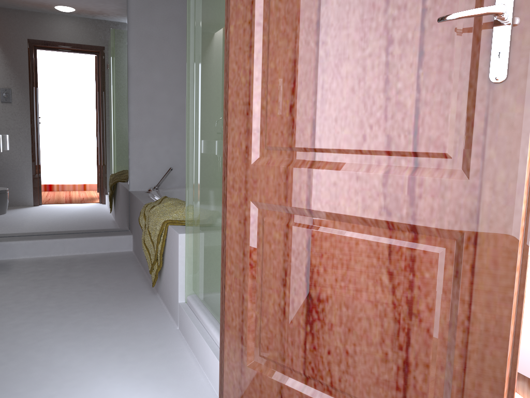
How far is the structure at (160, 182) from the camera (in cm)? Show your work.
Endpoints: (172, 168), (148, 193)
Physical size ≈ 27.5 cm
Size in the image = √((172 − 148)² + (193 − 168)²) = 35 px
Focal length ≈ 460 px
Depth = focal length × physical size / size in the image = 460 × 27.5 / 35 = 361.4 cm
